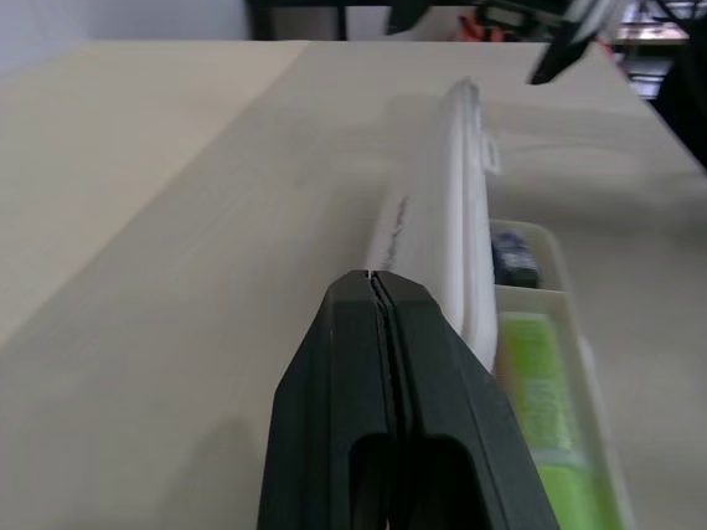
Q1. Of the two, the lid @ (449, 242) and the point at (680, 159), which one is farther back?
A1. The point at (680, 159) is deeper.

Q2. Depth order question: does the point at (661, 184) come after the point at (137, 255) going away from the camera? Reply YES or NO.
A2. YES

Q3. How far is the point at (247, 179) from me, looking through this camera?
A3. The camera is 355 mm from the point at (247, 179).

